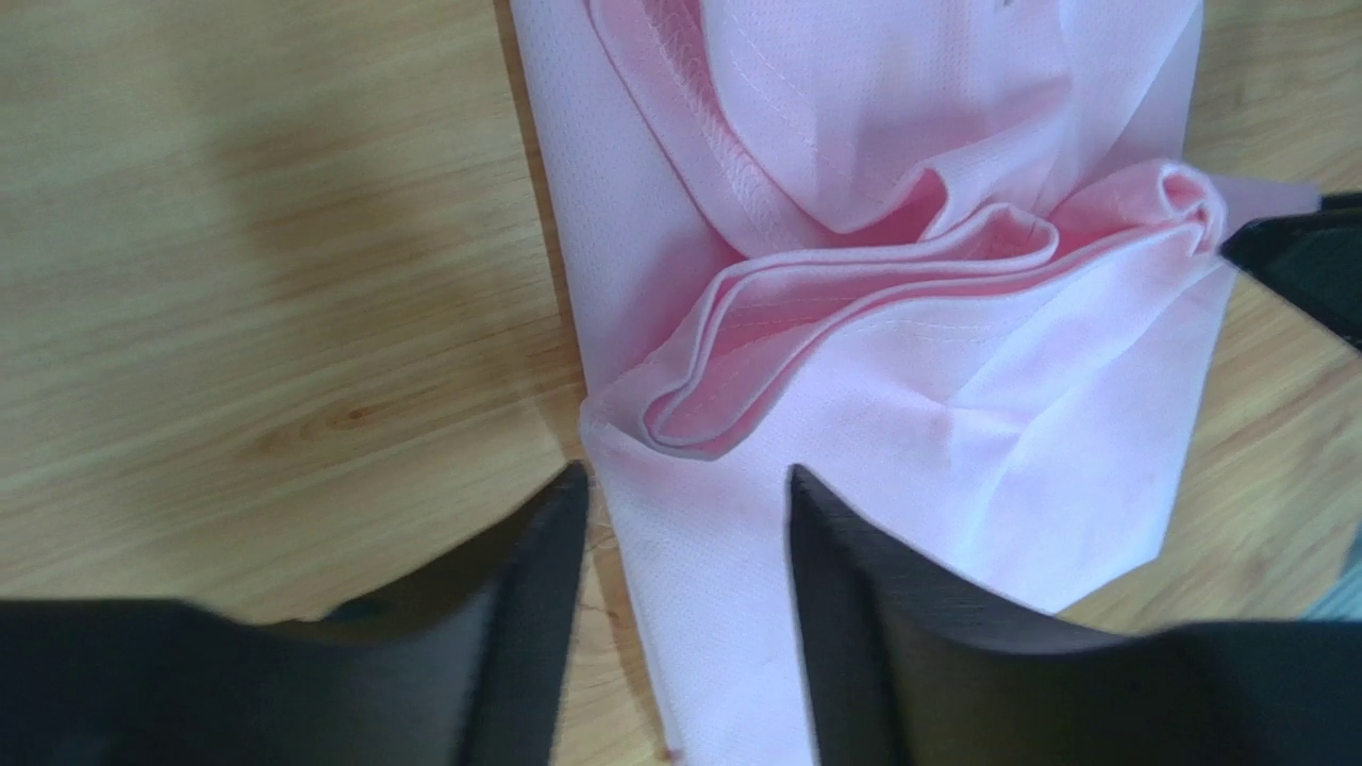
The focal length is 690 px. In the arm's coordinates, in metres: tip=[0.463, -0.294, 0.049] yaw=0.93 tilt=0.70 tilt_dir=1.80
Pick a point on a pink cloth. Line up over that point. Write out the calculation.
Pink cloth: at (891, 232)
Spot straight below the gripper: (651, 445)
Offset right in the picture ≈ 0.072 m
Offset up in the picture ≈ 0.046 m
Picture right, in the arm's axes = (cos(yaw), sin(yaw)) = (cos(0.93), sin(0.93)) = (0.598, 0.802)
Picture up, in the arm's axes = (-sin(yaw), cos(yaw)) = (-0.802, 0.598)
Move = offset right × picture right + offset up × picture up = 0.072 × (0.598, 0.802) + 0.046 × (-0.802, 0.598) = (0.006, 0.085) m
Goal = tip + move = (0.463, -0.294) + (0.006, 0.085) = (0.469, -0.209) m
Distance to move = √(0.006² + 0.085²) = 0.085 m
Lined up already (within 0.02 m)? 0.085 ≥ 0.02, so no
